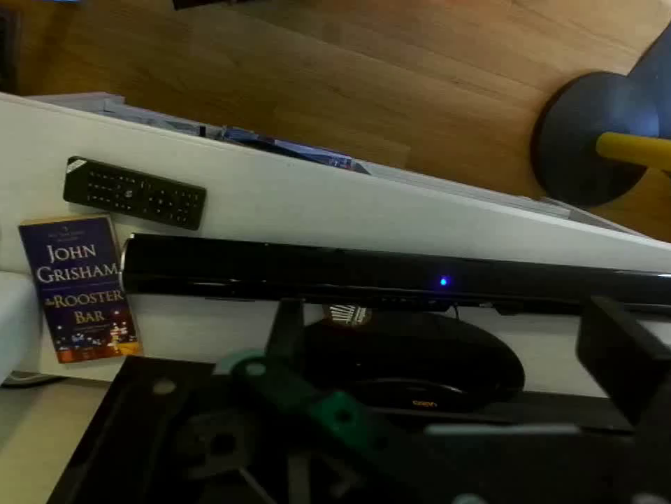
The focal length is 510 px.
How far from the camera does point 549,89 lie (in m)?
1.343

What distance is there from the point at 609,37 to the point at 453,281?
40.81 inches

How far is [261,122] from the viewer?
1328 millimetres

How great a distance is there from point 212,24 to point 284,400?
1.304 m

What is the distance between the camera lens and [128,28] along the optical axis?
1.222 metres

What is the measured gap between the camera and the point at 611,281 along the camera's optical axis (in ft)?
2.372

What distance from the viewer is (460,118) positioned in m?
1.359

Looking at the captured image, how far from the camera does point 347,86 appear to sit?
51.82 inches

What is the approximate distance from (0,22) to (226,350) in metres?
0.972

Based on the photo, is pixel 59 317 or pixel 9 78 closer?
pixel 59 317

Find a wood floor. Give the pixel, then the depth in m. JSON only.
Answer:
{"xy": [351, 84], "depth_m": 1.316}

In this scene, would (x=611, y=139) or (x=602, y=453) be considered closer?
(x=602, y=453)

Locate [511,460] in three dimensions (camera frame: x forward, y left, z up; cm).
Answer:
(8.9, -3.1, -3.7)

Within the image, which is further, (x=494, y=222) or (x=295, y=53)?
(x=295, y=53)

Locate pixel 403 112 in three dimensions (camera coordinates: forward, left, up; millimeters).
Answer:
(1349, -180, 368)

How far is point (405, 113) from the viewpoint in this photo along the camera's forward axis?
4.425ft

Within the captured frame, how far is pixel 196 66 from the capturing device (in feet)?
4.151

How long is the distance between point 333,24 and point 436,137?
15.34 inches
